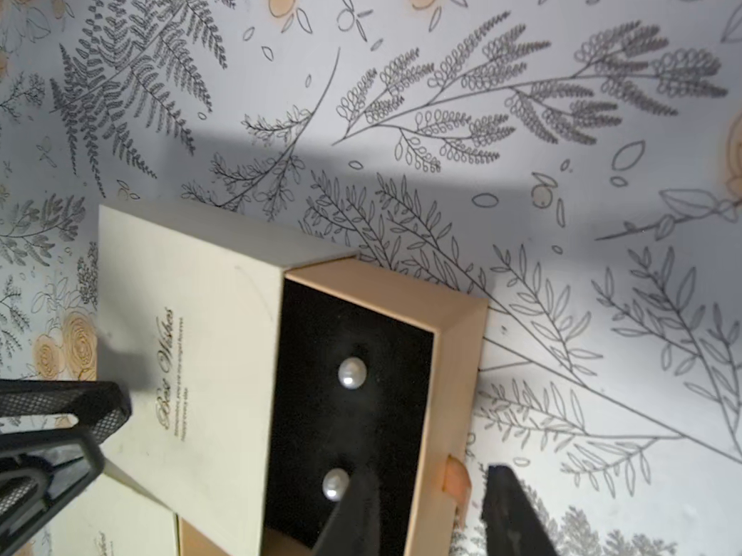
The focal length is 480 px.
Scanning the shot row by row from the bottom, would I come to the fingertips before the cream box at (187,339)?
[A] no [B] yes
B
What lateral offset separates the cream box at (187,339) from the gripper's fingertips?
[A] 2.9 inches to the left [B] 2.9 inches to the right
A
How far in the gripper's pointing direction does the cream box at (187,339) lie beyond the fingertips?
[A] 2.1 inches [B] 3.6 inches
A
